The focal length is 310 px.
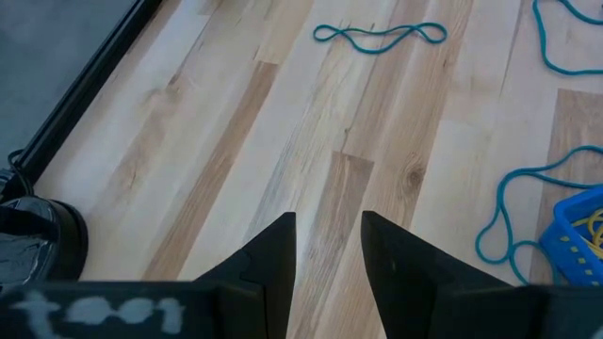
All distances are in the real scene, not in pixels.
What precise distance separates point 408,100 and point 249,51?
193 millimetres

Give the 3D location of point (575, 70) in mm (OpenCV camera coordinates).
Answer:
(244, -92, 272)

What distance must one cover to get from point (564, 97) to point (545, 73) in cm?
2.8

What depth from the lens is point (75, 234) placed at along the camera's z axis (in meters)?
0.29

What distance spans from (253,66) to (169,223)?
195 mm

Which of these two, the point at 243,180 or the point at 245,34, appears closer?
the point at 243,180

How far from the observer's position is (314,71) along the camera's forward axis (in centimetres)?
33.0

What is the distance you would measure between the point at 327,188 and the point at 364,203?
1.39 inches

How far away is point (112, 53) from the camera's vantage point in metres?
0.40

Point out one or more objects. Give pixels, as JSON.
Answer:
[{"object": "twisted teal band", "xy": [377, 37]}]

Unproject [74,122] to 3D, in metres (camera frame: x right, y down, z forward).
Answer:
(-0.280, -0.061, 0.370)

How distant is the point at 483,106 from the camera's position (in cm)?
27.6

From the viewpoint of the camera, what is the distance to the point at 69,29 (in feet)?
6.40

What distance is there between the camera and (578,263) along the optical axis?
0.18 m

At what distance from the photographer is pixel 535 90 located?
27.2 cm

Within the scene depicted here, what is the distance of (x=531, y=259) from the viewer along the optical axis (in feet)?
0.73

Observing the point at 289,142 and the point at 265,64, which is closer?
the point at 289,142

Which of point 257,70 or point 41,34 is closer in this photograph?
point 257,70
